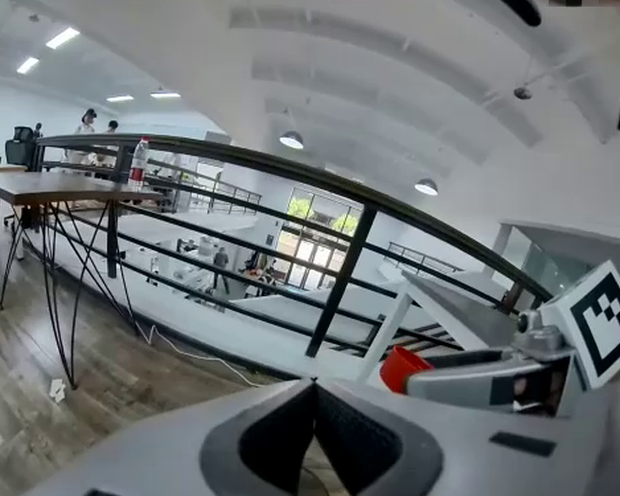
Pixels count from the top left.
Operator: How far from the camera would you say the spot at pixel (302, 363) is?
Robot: 96.9 centimetres
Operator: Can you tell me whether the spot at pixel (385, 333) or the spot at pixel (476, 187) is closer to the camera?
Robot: the spot at pixel (385, 333)
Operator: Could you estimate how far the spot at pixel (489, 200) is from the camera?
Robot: 349.7 centimetres
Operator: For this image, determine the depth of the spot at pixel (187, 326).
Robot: 94.2 centimetres
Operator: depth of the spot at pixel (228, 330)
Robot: 103.8 centimetres
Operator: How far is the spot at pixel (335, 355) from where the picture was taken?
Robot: 112.1 centimetres
